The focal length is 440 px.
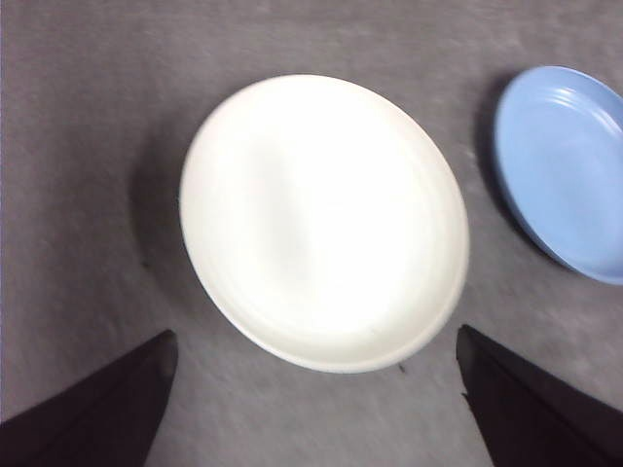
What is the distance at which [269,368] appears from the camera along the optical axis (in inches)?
11.04

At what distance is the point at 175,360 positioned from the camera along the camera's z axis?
12.5cm

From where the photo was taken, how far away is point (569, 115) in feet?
1.410

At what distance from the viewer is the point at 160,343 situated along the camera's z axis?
0.112 meters

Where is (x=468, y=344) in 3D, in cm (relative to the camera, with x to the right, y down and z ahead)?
(3.8, 2.8, 11.2)

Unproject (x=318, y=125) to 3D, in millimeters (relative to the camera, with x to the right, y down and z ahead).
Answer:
(0, -82, 333)

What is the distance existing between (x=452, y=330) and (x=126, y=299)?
0.227 m

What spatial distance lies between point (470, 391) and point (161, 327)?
204 millimetres

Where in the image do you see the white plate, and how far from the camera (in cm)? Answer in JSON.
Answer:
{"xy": [321, 219], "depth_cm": 31.9}

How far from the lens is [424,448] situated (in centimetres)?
29.7

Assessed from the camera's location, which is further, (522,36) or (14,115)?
(522,36)

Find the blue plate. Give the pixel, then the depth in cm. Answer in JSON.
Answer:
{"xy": [565, 165], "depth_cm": 40.8}

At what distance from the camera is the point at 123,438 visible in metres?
0.095

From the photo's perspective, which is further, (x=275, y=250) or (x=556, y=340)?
(x=556, y=340)

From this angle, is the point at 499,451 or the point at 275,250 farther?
the point at 275,250

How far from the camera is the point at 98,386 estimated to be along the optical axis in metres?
0.090

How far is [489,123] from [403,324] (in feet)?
0.697

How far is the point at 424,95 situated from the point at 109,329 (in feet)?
0.995

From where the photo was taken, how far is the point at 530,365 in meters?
0.097
